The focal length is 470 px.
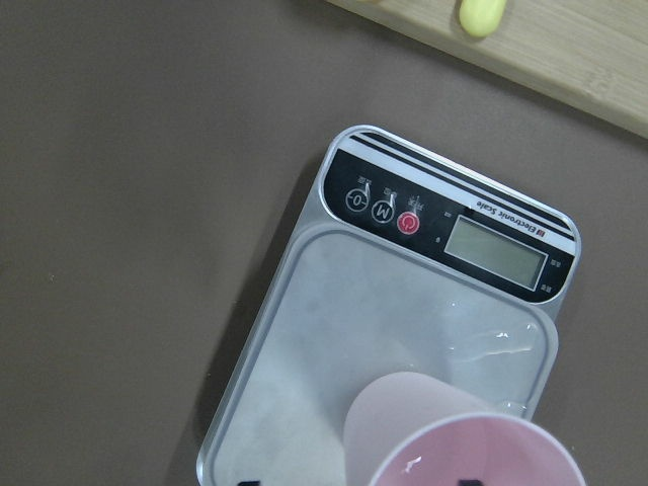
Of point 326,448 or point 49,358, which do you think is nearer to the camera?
point 326,448

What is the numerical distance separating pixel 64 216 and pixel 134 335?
7.2 centimetres

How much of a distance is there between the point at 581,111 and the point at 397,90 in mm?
111

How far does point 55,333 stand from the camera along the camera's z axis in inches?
9.62

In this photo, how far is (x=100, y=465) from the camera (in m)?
0.25

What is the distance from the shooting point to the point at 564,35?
25.6 cm

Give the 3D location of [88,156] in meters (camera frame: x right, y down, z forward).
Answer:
(-0.123, -0.047, 0.245)

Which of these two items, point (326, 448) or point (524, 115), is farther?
point (524, 115)

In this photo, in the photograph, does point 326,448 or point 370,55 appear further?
point 370,55

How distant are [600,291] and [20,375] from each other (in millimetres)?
324

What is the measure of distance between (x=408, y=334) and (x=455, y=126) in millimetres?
122

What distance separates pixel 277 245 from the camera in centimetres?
25.6

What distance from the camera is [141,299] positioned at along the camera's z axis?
9.80 inches

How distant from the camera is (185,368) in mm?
252

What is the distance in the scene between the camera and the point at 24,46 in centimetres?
24.1

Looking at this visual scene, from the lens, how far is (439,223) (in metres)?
0.24

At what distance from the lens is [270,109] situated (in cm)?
25.5

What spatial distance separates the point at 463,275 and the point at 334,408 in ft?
0.29

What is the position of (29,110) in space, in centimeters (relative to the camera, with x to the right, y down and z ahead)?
(-15.2, -7.0, 24.2)

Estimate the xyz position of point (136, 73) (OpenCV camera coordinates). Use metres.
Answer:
(-0.099, -0.091, 0.247)

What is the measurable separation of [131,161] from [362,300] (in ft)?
0.46
